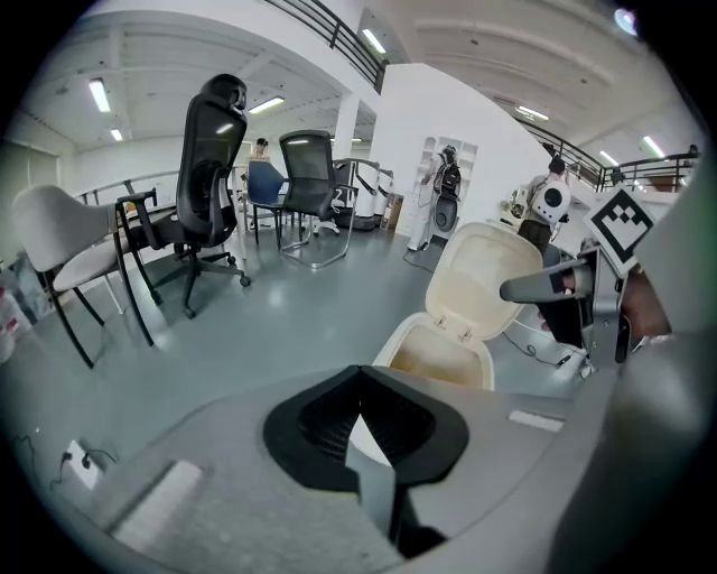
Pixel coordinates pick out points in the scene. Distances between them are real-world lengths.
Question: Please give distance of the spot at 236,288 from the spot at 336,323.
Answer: My estimate is 68.9 centimeters.

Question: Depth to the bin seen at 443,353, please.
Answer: About 38.4 centimeters.

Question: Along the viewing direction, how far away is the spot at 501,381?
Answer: Looks like 66.0 centimeters.

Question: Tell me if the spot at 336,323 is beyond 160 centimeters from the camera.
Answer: No

